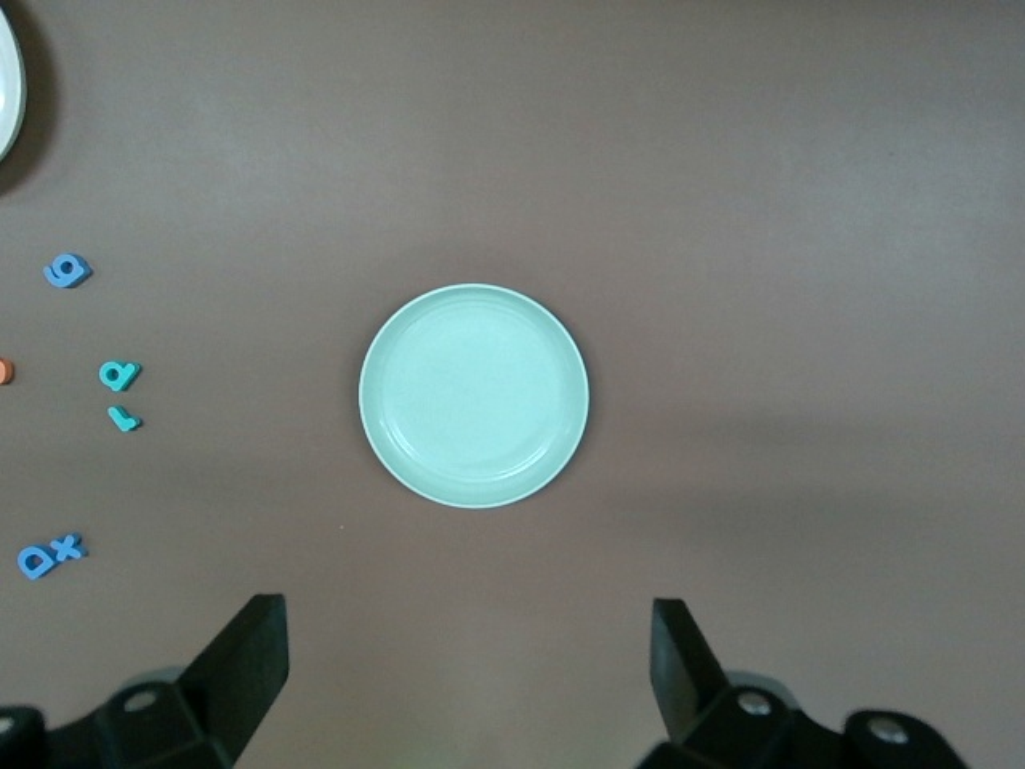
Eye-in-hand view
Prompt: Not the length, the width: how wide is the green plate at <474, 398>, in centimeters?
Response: 20.1cm.

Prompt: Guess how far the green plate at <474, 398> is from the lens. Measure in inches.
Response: 21.9in.

